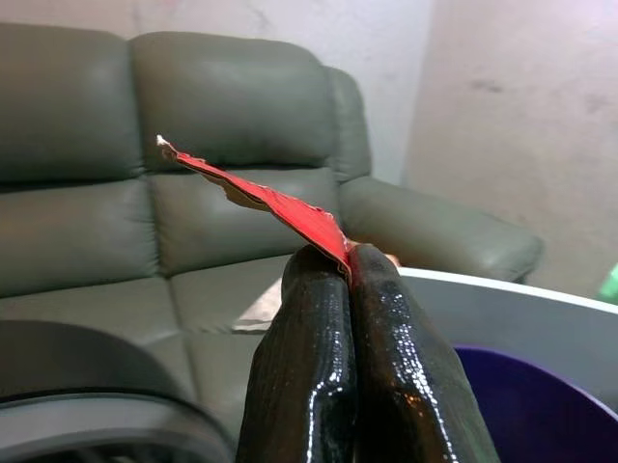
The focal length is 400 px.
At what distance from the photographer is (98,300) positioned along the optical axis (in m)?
0.81

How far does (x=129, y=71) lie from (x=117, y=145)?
17.6 cm

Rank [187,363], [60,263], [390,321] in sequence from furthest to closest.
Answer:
[60,263] → [187,363] → [390,321]

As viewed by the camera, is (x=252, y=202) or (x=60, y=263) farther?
(x=60, y=263)

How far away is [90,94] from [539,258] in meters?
1.06

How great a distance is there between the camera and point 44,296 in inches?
32.16

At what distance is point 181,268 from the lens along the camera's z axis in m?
0.94

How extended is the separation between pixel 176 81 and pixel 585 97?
1039 mm

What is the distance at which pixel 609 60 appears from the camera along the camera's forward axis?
0.94 meters

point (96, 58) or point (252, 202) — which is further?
point (96, 58)

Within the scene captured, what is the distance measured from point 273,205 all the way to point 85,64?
992 mm

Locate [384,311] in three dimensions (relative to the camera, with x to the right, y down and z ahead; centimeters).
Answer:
(1.2, 1.3, 6.4)

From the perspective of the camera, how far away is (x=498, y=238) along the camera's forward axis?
0.88m

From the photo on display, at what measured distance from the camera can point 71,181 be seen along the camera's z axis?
0.88 metres

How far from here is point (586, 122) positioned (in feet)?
3.30

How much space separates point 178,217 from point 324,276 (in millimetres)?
917

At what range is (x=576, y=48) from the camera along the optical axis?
1.00m

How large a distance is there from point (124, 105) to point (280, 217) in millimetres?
954

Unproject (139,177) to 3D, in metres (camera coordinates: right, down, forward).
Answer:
(-0.420, -0.137, 0.933)

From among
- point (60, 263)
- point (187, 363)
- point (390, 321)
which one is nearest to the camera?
point (390, 321)

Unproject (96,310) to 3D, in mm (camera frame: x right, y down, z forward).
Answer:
(-442, 157, 784)

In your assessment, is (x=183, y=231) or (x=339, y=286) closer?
(x=339, y=286)

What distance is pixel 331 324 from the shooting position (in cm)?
6.3
